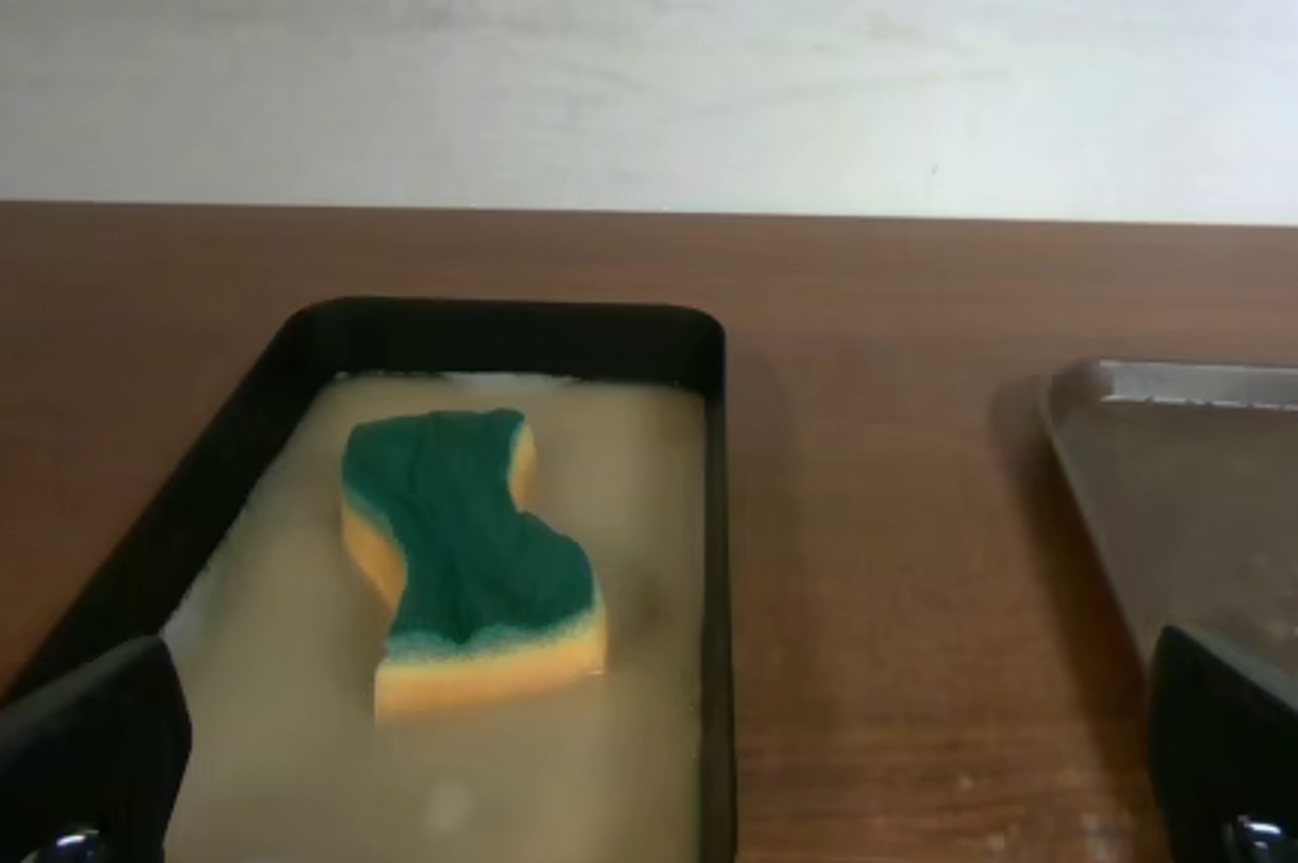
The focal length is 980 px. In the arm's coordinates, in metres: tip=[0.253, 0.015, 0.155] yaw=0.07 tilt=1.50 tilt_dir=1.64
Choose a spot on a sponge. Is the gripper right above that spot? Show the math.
Sponge: pixel (484, 579)
Spot straight below the gripper: below the image
Error right in the image: about -0.053 m
Error up in the image: about 0.152 m
Image right, in the arm's axes = (cos(yaw), sin(yaw)) = (cos(0.07), sin(0.07)) = (0.998, 0.070)
Image up, in the arm's axes = (-sin(yaw), cos(yaw)) = (-0.070, 0.998)
Move = error right * image right + error up * image up = -0.053 * (0.998, 0.070) + 0.152 * (-0.070, 0.998) = (-0.064, 0.148) m
Goal = tip + move = (0.253, 0.015) + (-0.064, 0.148) = (0.189, 0.163) m
Distance to move = sqrt((-0.064)^2 + 0.148^2) = 0.161 m
Lined up (within 0.02 m)? 0.161 >= 0.02, so no
